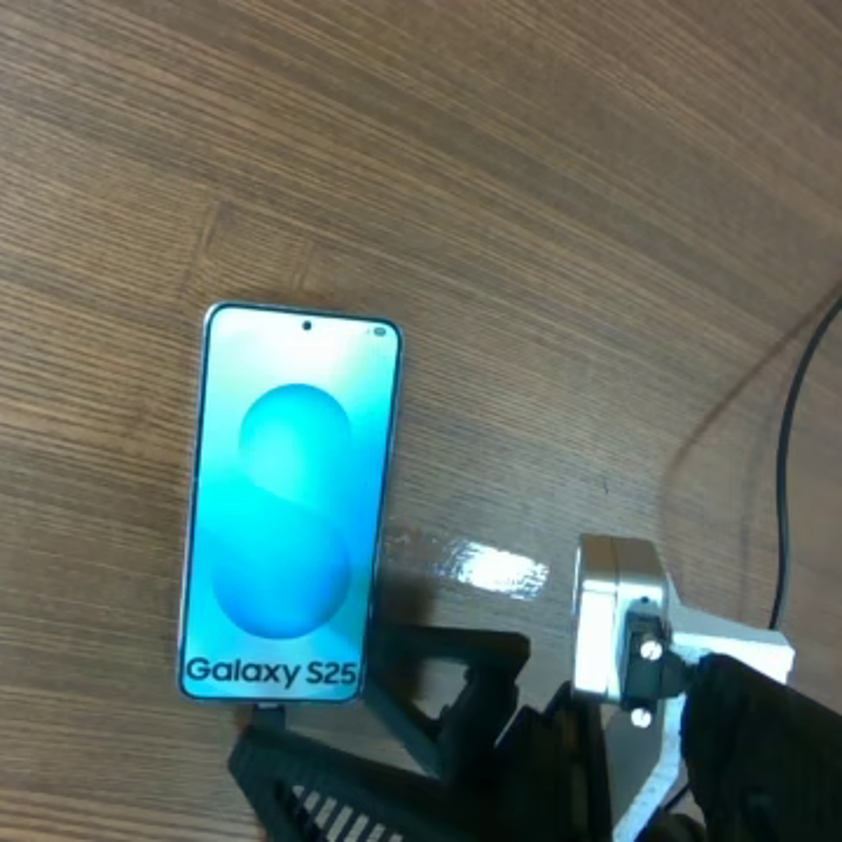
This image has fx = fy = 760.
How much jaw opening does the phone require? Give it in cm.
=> 6.8 centimeters
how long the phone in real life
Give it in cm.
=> 14.4 centimeters
